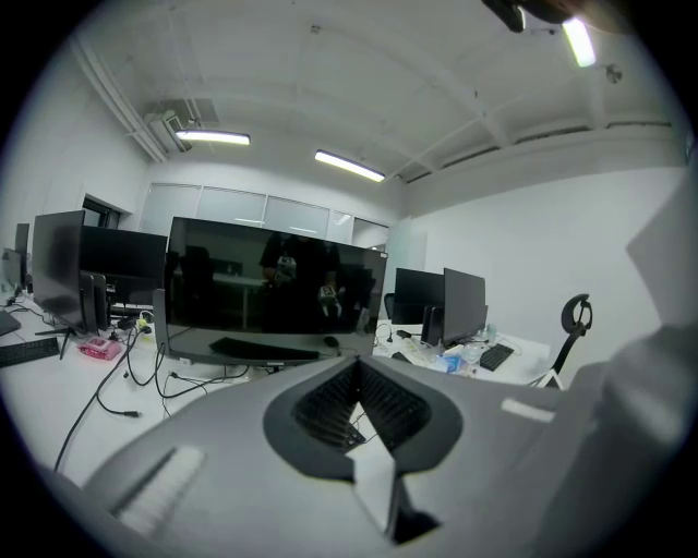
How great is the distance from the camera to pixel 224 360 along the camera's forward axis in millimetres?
338

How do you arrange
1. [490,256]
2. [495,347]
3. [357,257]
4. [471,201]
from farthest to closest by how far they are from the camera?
[471,201] > [490,256] > [495,347] > [357,257]

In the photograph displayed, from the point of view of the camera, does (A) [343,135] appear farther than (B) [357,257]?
Yes

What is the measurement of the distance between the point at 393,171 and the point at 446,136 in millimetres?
1855

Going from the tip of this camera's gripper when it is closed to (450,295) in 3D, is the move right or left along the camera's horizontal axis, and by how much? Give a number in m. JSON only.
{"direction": "right", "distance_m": 0.466}

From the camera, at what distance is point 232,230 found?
33.1 centimetres

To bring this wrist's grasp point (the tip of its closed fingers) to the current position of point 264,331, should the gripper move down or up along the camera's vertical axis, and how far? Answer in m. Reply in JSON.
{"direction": "down", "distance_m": 0.088}

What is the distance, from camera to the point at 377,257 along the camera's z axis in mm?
499

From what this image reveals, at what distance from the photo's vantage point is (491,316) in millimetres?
1717

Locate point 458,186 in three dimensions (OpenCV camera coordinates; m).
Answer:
(1.821, -1.533, 2.289)

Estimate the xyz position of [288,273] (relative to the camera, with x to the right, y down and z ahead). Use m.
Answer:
(-0.157, -0.009, 0.393)

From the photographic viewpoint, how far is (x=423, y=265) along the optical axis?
2906mm

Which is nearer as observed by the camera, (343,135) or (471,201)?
(471,201)

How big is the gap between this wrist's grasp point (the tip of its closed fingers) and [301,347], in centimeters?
37.3

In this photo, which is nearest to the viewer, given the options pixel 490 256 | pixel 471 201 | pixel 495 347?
pixel 495 347

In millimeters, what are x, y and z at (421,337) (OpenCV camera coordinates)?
(401, 348, 864)

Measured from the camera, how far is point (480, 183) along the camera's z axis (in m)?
1.92

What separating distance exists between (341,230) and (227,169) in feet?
7.70

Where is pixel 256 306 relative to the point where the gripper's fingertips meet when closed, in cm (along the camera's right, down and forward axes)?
(-24.1, 2.1, 25.7)

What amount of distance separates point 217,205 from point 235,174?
1.985ft

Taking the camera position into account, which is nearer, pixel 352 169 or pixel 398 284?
pixel 398 284

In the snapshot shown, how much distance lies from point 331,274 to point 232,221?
2.74 meters

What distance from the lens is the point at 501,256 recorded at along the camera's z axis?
166.9cm

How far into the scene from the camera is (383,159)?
9.470ft

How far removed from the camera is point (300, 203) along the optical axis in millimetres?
2671

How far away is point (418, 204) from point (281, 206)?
2681 millimetres

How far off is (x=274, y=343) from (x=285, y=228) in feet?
8.49
